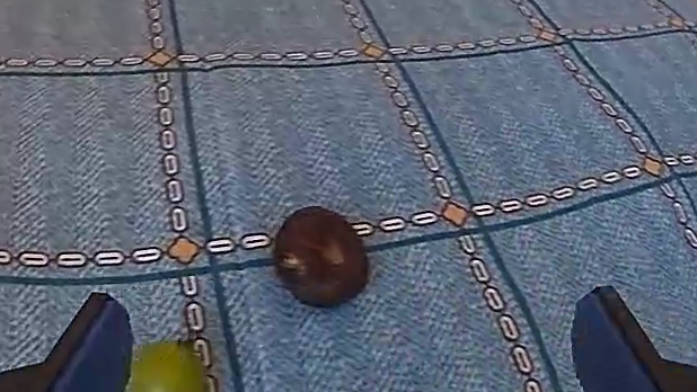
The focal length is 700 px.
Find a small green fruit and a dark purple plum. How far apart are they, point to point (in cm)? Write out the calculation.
Small green fruit: at (166, 385), depth: about 21.5 cm
Dark purple plum: at (321, 257), depth: about 26.9 cm
Offset in the image plane: about 6.2 cm
Depth offset = 26.9 - 21.5 = 5.4 cm
Straight-line distance = sqrt(offset in the image plane^2 + depth offset^2) = sqrt(6.2^2 + 5.4^2) = 8.2 cm
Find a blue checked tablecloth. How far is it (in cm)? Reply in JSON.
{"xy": [89, 139], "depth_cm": 31.7}
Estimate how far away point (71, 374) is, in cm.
8.9
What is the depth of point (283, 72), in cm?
38.5
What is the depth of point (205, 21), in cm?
41.2
